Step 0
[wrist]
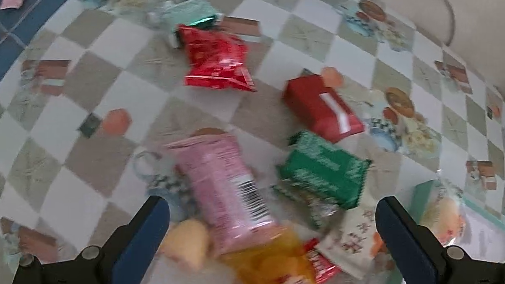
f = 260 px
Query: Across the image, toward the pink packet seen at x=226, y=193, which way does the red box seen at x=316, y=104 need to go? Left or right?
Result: left
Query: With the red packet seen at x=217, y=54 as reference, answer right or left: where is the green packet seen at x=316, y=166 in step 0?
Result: right
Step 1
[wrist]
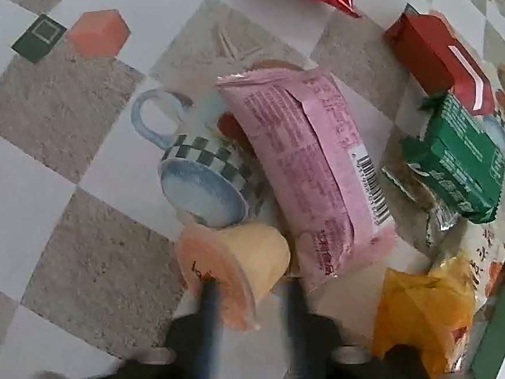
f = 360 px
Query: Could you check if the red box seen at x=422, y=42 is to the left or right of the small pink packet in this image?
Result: right
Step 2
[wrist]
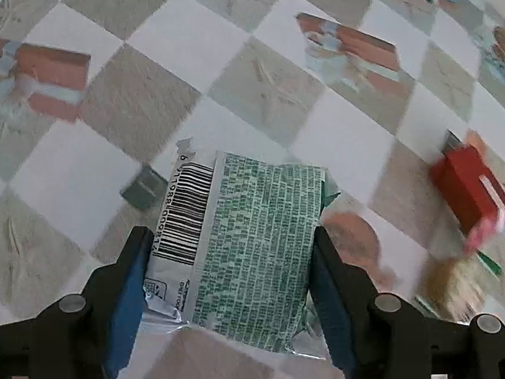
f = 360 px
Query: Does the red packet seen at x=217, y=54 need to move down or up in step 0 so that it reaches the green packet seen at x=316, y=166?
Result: down
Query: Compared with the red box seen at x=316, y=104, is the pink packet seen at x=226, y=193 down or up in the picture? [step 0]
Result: down
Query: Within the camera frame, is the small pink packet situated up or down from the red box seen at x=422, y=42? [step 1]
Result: down
